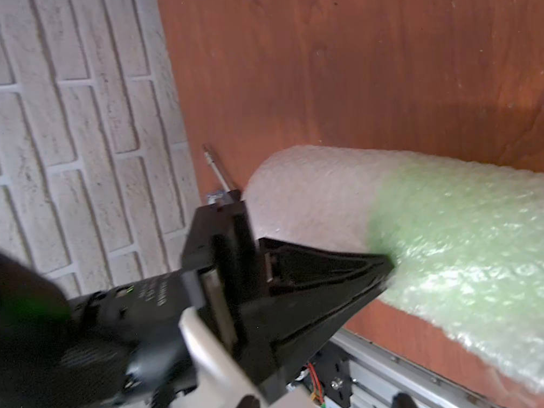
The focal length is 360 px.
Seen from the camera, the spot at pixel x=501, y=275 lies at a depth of 5.8in.
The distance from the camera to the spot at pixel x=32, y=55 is 23.1in.
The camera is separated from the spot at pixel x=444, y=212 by 6.8in.
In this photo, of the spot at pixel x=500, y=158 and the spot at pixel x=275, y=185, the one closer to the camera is the spot at pixel x=500, y=158.
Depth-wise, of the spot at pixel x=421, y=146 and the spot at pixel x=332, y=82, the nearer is the spot at pixel x=421, y=146.
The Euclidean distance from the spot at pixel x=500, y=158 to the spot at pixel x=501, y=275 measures 3.4in.
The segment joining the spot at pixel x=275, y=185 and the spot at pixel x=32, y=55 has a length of 19.7in.
